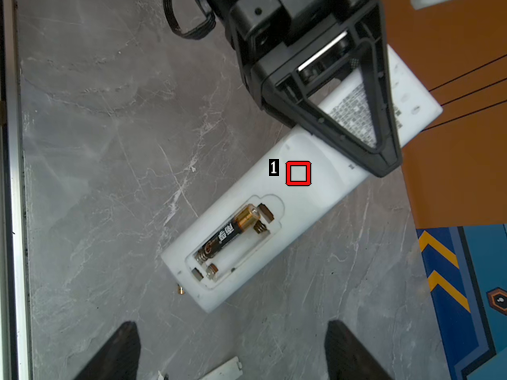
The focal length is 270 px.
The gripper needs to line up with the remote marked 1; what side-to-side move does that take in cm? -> 3.8 right
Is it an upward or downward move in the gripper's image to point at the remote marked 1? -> up
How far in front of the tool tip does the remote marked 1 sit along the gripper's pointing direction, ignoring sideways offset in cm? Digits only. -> 8.0
